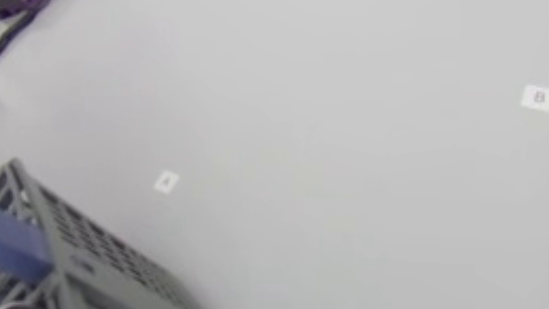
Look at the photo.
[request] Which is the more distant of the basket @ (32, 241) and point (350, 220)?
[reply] point (350, 220)
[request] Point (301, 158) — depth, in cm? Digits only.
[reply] 27.3
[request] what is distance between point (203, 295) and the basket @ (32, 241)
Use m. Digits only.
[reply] 0.118
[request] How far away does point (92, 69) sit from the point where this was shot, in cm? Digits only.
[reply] 49.2
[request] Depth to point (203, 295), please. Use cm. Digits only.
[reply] 25.0
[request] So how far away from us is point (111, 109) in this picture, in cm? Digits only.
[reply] 41.7
